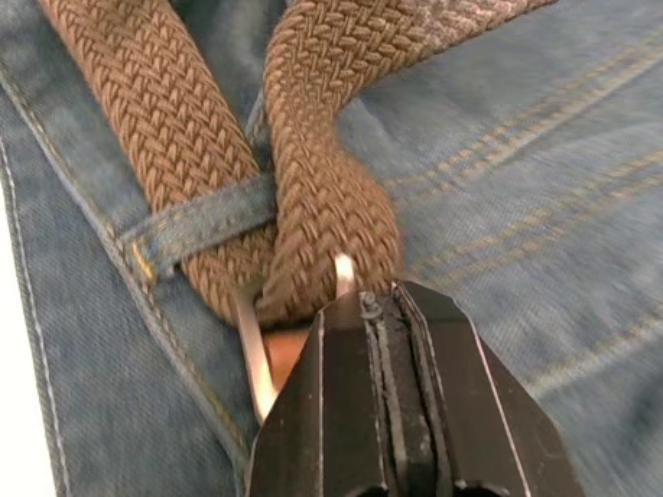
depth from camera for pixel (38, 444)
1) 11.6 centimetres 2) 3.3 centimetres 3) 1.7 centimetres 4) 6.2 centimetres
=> 1
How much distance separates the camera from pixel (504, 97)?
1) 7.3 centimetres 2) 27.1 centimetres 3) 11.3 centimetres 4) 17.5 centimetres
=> 4
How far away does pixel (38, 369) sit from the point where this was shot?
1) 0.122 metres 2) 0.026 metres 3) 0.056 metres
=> 1
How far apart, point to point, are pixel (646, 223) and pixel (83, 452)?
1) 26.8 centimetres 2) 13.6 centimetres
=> 2
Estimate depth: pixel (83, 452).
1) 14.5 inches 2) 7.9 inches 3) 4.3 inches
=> 3
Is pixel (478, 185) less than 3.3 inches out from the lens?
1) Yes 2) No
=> 2
